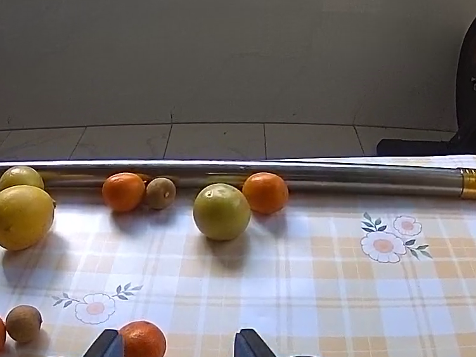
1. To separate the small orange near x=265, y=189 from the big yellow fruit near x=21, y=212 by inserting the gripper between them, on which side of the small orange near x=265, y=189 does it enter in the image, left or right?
Left
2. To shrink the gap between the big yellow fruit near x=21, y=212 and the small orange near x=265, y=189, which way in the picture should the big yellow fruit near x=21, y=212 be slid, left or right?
Right
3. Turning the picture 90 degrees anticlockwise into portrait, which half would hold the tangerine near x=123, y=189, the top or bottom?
Bottom
